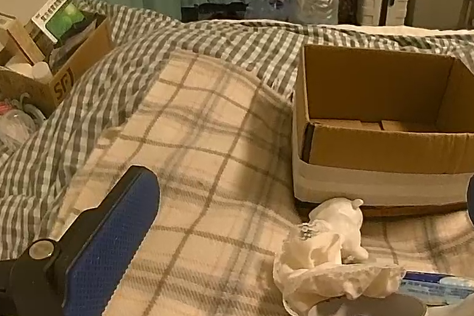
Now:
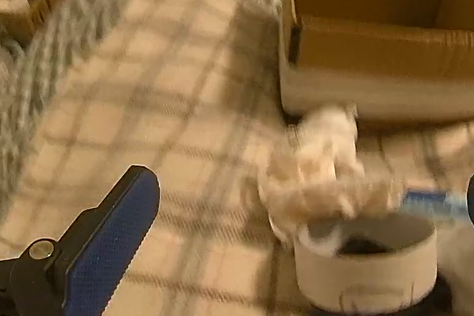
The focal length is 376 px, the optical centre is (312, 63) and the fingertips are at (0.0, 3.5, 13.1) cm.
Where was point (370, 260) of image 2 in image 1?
out of view
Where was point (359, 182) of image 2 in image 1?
[363, 268]
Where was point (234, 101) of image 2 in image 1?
[251, 189]
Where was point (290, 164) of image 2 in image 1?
[302, 252]
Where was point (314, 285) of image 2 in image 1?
out of view
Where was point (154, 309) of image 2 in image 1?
out of view
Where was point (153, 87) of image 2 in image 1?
[175, 172]
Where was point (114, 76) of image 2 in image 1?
[137, 158]
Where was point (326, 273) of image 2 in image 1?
out of view
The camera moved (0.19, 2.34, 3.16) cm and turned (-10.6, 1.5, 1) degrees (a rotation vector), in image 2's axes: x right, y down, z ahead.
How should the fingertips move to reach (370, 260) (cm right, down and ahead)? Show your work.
Same point in image 1: out of view, so can't triangulate
Depth ~ 15.0 cm
Right of the camera ~ 2.6 cm
Down from the camera ~ 8.8 cm
From the fingertips = (right, down, depth) - fingertips = (2.6, 8.8, 15.0) - (0.0, 3.5, 13.1) = (2.6, 5.3, 1.9) cm
Between the fingers? no
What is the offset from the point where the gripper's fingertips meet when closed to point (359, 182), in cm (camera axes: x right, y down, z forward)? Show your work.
Same point in image 1: (363, 268)
Lens distortion: too large to triangulate
Depth ~ 21.3 cm
Right of the camera ~ 2.8 cm
Down from the camera ~ 7.1 cm
From the fingertips = (right, down, depth) - fingertips = (2.8, 7.1, 21.3) - (0.0, 3.5, 13.1) = (2.8, 3.6, 8.2) cm
Between the fingers? no
